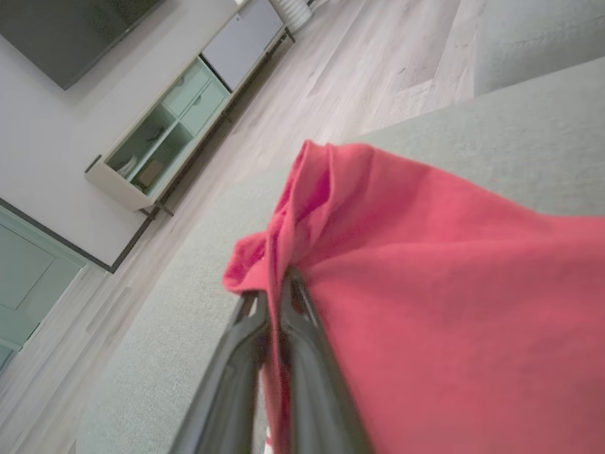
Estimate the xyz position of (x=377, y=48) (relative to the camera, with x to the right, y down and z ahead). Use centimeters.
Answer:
(34.0, -81.4, 151.8)

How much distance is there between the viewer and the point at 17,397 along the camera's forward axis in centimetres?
162.0

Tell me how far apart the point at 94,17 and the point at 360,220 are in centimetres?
250.8

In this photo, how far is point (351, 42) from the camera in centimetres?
180.9

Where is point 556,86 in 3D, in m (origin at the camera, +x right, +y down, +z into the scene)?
(0.182, -0.101, 0.241)

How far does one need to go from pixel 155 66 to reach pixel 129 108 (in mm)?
392

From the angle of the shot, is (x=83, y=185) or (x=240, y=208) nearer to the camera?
(x=240, y=208)

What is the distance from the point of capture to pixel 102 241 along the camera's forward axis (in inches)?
72.97

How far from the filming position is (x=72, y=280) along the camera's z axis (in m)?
2.156

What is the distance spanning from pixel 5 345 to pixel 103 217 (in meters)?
1.136

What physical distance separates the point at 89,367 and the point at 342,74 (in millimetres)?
1844

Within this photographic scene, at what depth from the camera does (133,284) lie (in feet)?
5.215

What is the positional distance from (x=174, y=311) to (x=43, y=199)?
6.126 feet

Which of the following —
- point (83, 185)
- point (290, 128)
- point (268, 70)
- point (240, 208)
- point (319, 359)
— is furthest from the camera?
point (268, 70)

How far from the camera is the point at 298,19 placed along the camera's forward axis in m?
2.862

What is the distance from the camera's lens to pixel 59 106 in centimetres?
172.8

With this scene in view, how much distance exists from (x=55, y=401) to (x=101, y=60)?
200.0cm

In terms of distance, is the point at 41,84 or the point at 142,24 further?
the point at 142,24

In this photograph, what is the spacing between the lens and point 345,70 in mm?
1605

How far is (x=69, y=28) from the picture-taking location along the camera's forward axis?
5.720ft

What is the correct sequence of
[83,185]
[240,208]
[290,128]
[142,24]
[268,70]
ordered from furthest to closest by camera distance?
[268,70] > [142,24] > [83,185] > [290,128] > [240,208]

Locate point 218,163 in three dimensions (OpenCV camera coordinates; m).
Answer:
(-0.535, -0.401, 1.968)

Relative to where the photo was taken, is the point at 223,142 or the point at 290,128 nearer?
the point at 290,128
